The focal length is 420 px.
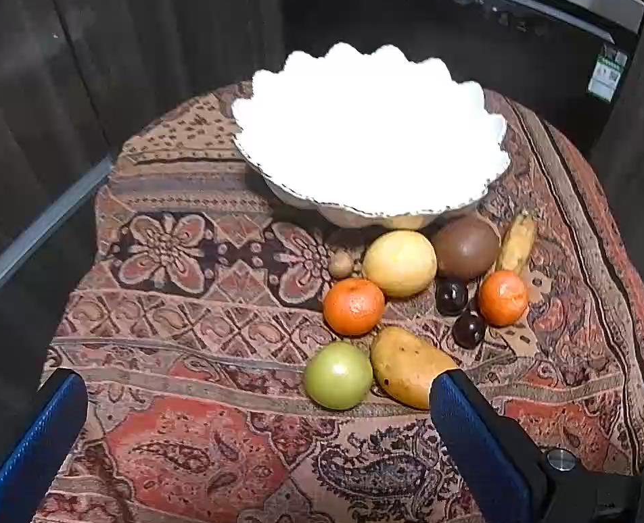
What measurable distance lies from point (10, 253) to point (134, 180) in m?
0.212

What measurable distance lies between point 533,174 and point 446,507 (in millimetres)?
378

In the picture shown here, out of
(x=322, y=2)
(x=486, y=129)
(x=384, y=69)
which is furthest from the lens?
(x=322, y=2)

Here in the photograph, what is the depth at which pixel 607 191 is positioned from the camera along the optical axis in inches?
23.82

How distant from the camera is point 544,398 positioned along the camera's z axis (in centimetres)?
30.0

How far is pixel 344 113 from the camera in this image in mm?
484

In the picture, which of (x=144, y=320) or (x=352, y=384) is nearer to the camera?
(x=352, y=384)

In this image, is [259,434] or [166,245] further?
[166,245]

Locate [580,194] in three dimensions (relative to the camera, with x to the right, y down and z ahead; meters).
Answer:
(0.321, -0.078, 0.436)

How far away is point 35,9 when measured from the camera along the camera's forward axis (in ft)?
1.040

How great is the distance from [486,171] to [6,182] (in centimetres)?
54.1

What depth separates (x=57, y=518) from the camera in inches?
8.00

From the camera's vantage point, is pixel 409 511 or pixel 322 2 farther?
pixel 322 2

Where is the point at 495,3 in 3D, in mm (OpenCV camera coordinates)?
(269, -367, 484)

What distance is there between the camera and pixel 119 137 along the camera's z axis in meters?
0.533

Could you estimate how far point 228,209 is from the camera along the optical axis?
407 millimetres

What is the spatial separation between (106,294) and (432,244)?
294mm

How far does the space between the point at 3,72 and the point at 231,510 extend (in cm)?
48.3

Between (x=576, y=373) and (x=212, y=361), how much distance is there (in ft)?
1.034

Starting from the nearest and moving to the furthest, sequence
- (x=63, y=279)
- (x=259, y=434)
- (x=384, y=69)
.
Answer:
(x=259, y=434)
(x=384, y=69)
(x=63, y=279)

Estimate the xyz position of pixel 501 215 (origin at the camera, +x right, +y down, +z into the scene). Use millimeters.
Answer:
(193, -48, 414)

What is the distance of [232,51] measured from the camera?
2.195ft

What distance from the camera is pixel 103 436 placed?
26.8 cm
